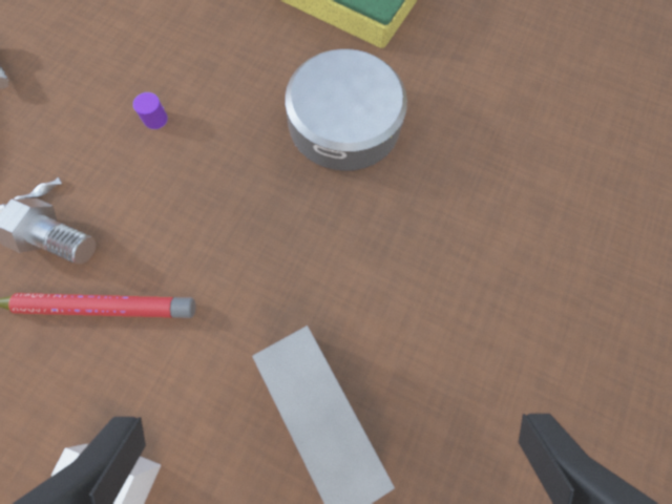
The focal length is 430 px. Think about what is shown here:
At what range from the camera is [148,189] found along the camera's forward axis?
30.9 cm

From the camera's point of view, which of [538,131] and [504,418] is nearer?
[504,418]

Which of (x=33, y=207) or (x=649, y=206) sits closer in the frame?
(x=33, y=207)

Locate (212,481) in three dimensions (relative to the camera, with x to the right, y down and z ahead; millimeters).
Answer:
(-72, 134, 252)

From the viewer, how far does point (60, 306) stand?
0.27m

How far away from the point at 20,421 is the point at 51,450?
1.07 inches

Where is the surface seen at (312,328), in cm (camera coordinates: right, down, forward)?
(-1.5, 5.0, 28.2)

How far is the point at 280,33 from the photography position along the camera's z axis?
1.173ft

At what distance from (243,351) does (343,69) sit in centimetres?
20.4

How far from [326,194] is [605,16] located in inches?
11.66

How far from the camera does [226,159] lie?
12.55 inches

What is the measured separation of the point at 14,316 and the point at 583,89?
1.465 ft

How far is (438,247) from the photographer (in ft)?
0.99

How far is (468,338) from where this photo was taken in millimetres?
282

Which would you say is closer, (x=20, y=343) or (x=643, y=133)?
(x=20, y=343)

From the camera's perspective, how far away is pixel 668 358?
0.28m

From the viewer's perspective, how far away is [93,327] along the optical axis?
0.911 ft
